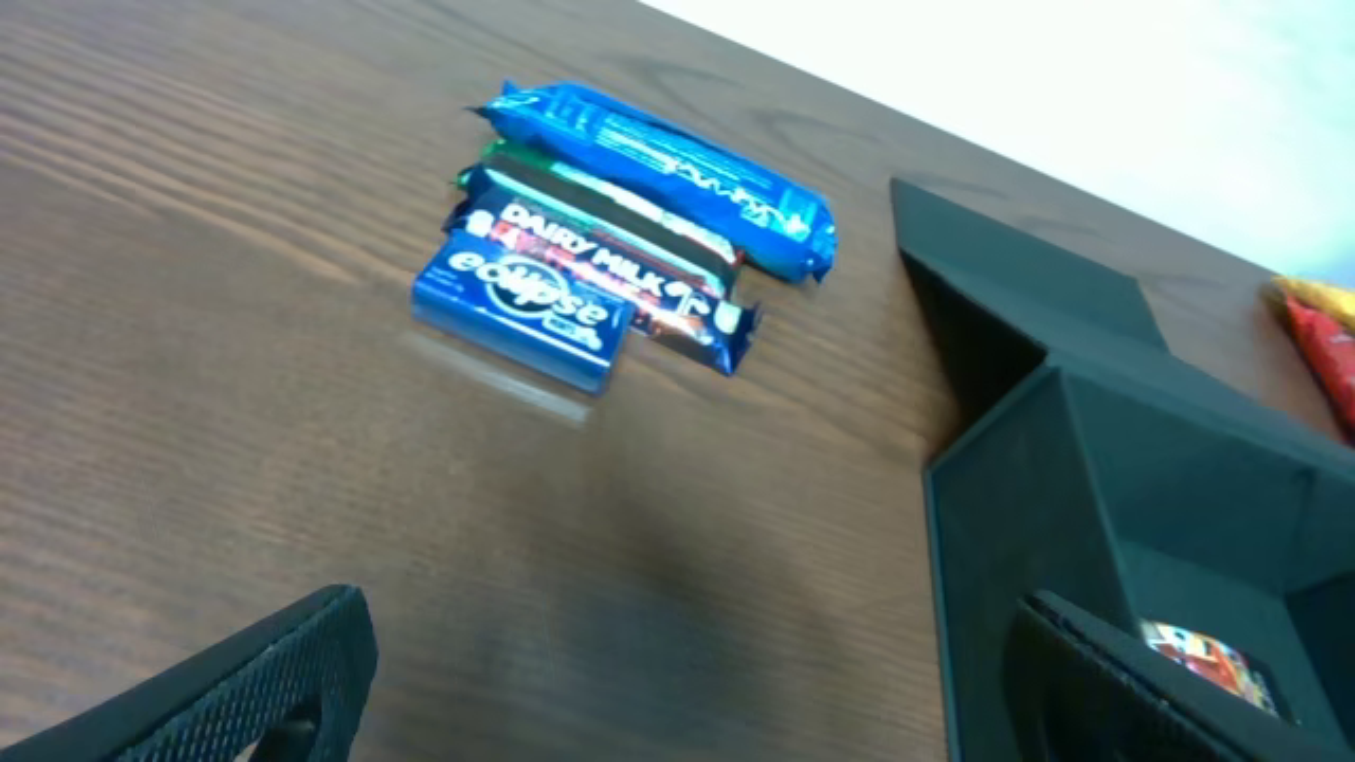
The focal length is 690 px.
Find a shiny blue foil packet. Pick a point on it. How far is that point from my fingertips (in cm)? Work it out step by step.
Where the fingertips would meet: at (675, 624), depth ≈ 9.5 cm
Shiny blue foil packet: at (627, 147), depth ≈ 31.9 cm
Forward = object depth − fingertip depth = 31.9 − 9.5 = 22.4 cm
Right of the fingertips ≈ -2.4 cm
Down from the fingertips ≈ -14.2 cm
Distance = √(forward² + right² + down²) = √(22.4² + (-2.4)² + (-14.2)²) = 26.6 cm
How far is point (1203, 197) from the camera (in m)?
0.575
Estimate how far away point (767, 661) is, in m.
0.229
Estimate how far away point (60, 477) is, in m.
0.191
